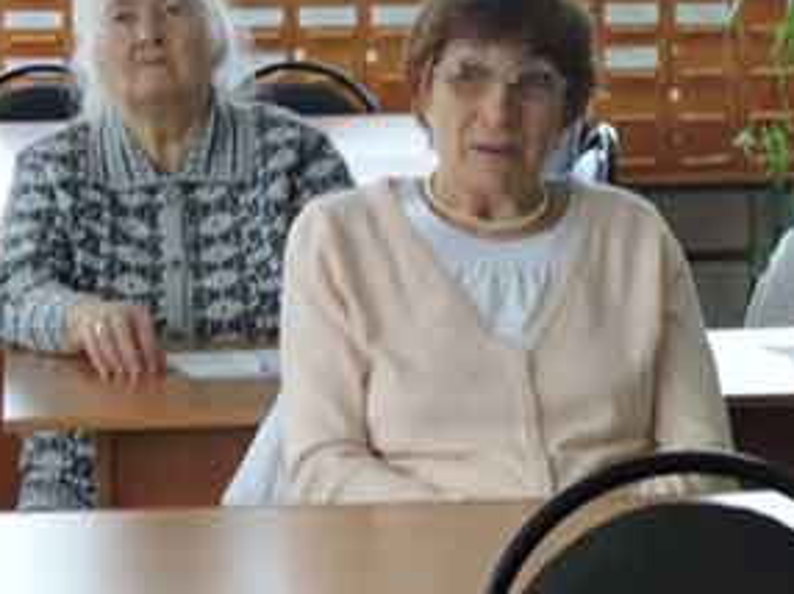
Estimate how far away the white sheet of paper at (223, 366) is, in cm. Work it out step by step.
Edges: (167, 364), (279, 362)
Actual span ≈ 15.1 cm
Apparent span = √((279 - 167)² + (364 - 362)²) = 112 px
Focal length ≈ 3630 px
Depth = focal length · actual span / apparent span = 3630 · 15.1 / 112 = 489.4 cm
